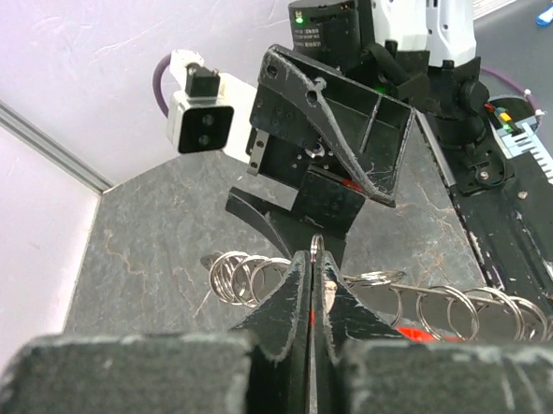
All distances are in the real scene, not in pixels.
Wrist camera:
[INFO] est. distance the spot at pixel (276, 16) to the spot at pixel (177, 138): 51.6cm.
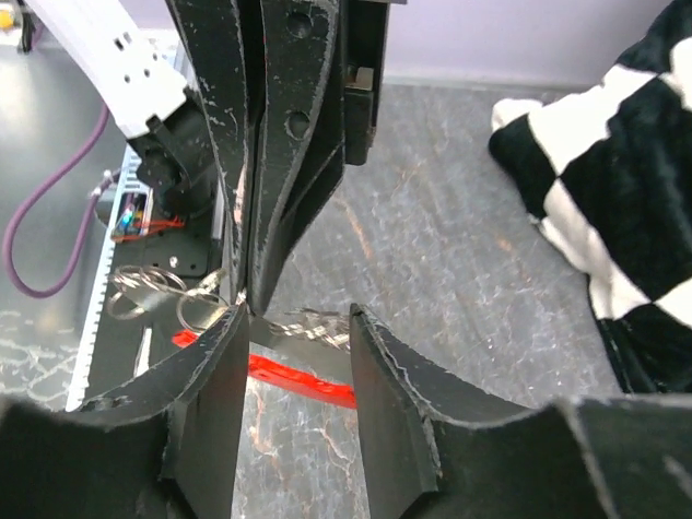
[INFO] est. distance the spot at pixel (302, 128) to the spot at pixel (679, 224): 43.3cm.
